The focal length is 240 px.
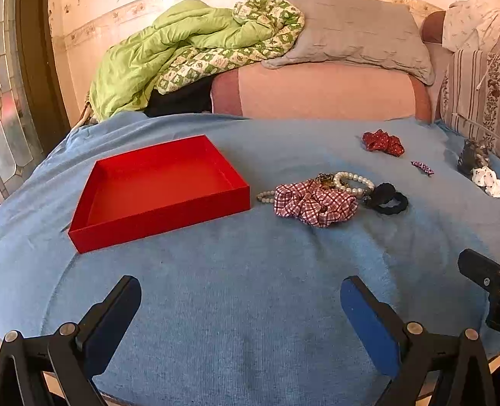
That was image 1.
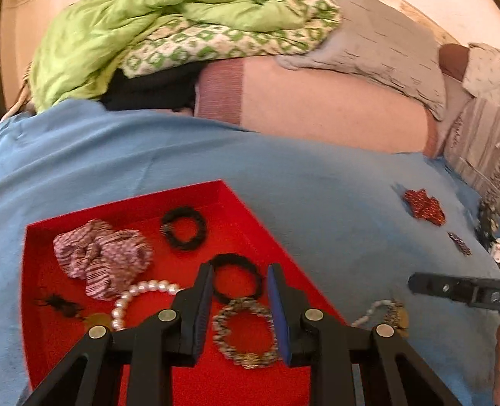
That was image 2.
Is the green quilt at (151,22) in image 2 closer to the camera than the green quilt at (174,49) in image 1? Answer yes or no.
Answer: Yes
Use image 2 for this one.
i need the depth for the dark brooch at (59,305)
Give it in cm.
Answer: Approximately 13.1 cm
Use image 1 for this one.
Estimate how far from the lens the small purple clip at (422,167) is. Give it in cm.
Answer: Approximately 37.2 cm
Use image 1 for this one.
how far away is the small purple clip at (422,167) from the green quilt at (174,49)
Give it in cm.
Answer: Approximately 83.5 cm
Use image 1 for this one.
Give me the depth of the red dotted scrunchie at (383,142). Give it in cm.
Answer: Approximately 42.0 cm
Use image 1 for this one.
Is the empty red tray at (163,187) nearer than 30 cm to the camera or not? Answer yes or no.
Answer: No
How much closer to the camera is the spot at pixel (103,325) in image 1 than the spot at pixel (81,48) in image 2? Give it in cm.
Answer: 27.5 cm
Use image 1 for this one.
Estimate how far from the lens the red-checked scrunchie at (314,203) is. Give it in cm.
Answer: Approximately 25.3 cm
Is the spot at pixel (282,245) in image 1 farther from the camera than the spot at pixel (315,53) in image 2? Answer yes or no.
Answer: No
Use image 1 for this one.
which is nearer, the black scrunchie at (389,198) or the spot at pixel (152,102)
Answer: The black scrunchie at (389,198)
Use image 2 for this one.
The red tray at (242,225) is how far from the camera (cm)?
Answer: Approximately 25.7 cm
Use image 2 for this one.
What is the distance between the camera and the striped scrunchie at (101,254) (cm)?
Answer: Approximately 16.7 cm
